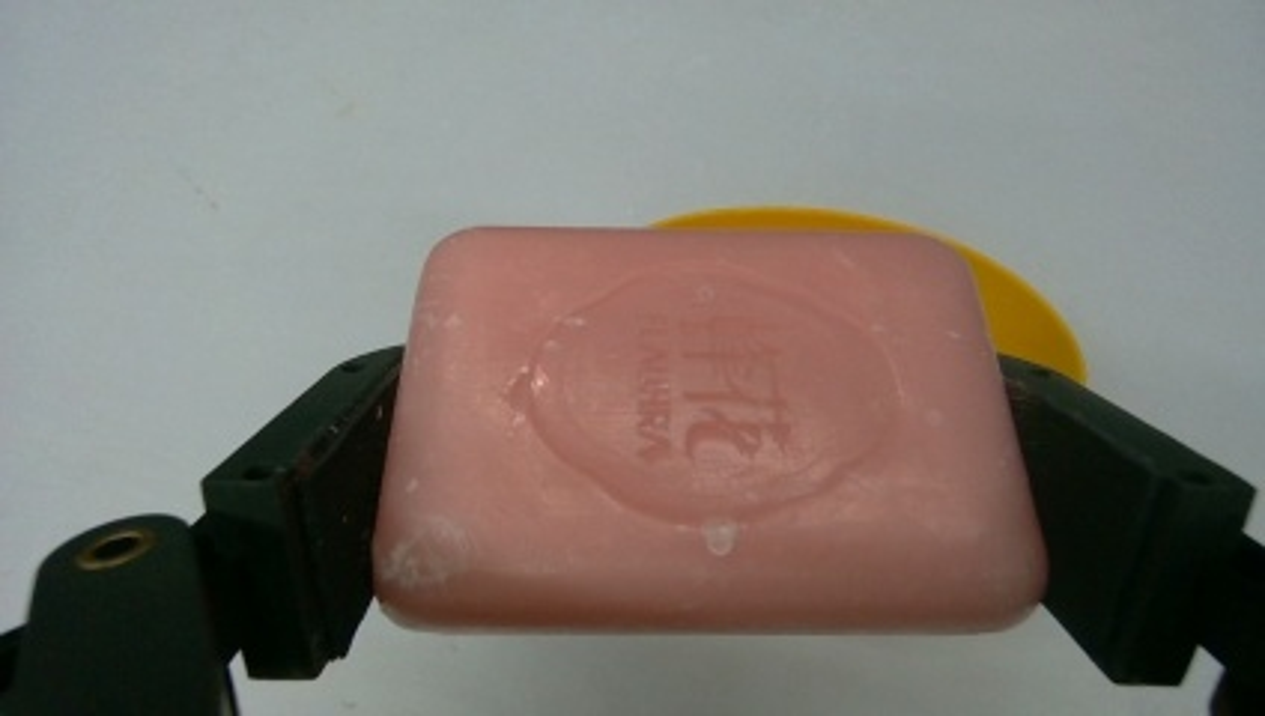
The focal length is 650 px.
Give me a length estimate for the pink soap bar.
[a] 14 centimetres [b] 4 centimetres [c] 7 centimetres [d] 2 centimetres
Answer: c
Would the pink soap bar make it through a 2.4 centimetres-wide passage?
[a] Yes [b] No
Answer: b
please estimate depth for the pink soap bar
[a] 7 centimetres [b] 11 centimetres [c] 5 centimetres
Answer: a
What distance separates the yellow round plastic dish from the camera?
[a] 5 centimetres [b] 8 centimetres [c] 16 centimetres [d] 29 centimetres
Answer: c
